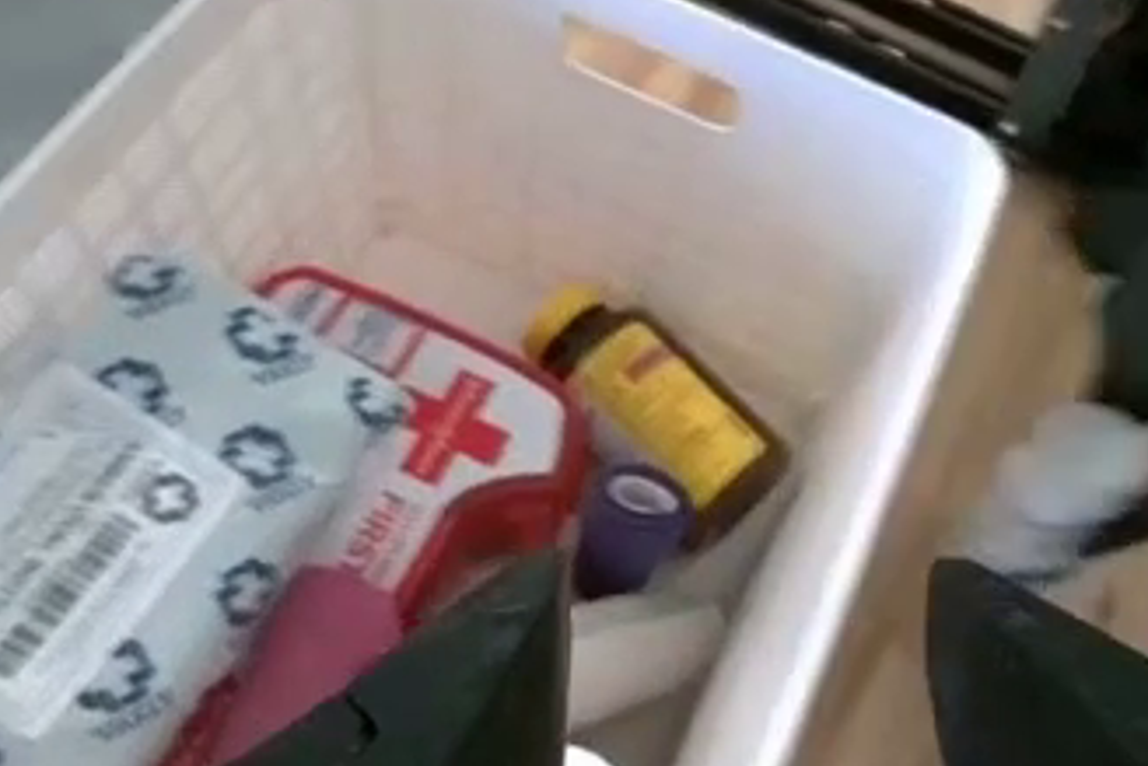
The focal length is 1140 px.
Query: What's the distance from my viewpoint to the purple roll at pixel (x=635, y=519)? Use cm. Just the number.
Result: 47.3
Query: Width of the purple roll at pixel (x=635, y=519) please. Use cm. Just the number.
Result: 4.3
